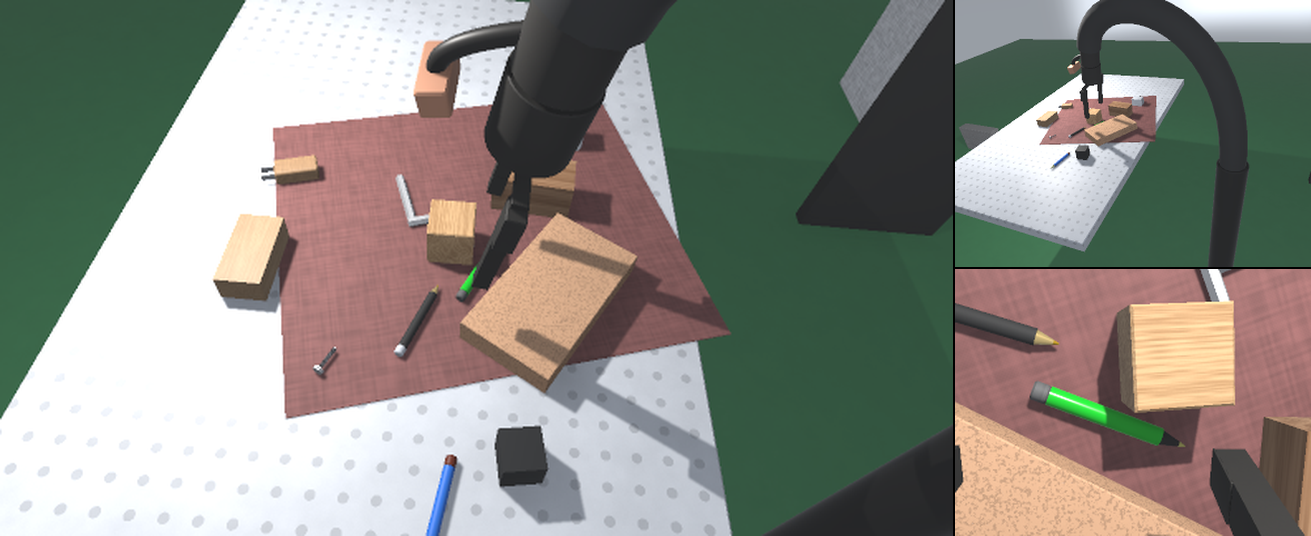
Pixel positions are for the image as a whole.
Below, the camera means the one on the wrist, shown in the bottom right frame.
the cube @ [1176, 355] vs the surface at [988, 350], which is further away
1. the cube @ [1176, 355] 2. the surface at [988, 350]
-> 2.
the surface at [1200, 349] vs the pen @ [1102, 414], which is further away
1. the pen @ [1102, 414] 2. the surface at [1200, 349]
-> 1.
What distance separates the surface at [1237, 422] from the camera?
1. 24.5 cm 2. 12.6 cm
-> 1.
